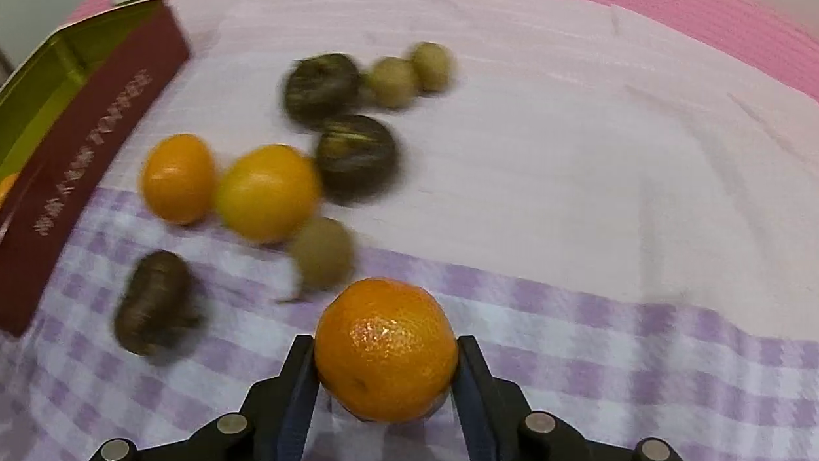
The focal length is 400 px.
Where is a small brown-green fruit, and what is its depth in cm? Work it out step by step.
Position in the image: (323, 253)
Opposite edges: (316, 217), (327, 289)
Size in the image = sqrt((327 - 316)^2 + (289 - 217)^2) = 73 px
Real size ≈ 2.5 cm
Depth = focal length * real size / size in the image = 400 * 2.5 / 73 = 13.7 cm
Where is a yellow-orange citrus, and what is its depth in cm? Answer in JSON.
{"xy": [269, 192], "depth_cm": 13.7}
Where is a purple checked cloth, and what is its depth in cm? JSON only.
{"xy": [616, 376], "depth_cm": 12.0}
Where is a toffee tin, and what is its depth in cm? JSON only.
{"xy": [79, 166], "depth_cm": 17.6}
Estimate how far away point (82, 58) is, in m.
0.271
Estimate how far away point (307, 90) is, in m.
0.176
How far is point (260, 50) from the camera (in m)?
0.234
